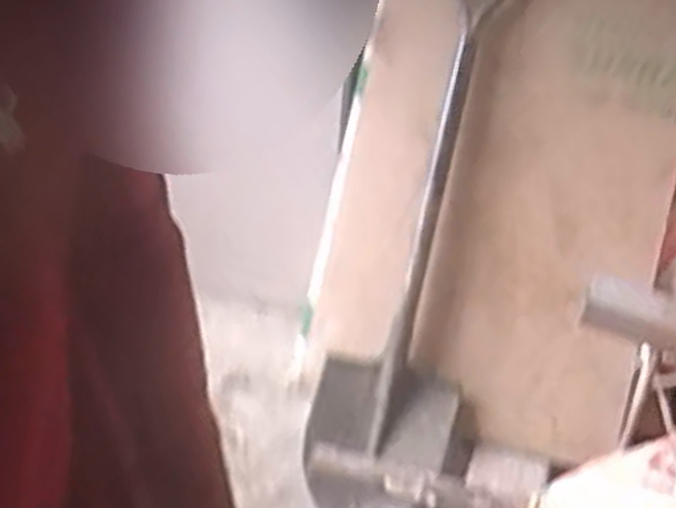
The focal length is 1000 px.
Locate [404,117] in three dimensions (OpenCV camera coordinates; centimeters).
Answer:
(10.5, -21.2, 155.8)

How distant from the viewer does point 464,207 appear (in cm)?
155.2

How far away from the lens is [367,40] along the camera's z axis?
1596mm

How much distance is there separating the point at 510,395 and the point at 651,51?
22.08 inches

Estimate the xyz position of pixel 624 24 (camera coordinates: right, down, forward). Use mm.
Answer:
(415, -332, 1428)

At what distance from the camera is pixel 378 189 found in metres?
1.575

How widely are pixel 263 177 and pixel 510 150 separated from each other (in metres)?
0.478

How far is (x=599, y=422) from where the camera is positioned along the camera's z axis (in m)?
1.462

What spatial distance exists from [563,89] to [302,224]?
1.738 ft

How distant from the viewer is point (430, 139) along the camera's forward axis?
154.5 centimetres

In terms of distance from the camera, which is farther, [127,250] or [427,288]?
[427,288]

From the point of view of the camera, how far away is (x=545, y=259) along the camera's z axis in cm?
152.0

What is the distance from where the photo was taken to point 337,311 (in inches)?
63.22

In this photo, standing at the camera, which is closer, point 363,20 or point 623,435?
point 623,435

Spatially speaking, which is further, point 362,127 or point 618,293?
point 362,127

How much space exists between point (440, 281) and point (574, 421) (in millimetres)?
295

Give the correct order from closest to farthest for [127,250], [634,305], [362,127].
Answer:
[127,250] → [634,305] → [362,127]

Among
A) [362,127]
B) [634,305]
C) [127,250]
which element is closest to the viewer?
[127,250]

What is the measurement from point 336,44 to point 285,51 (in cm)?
9.9

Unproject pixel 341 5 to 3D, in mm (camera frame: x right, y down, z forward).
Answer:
(7, -408, 1662)

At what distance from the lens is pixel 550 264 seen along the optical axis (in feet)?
4.967

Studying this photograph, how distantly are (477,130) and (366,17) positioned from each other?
0.274 meters

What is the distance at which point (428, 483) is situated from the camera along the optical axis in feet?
4.516
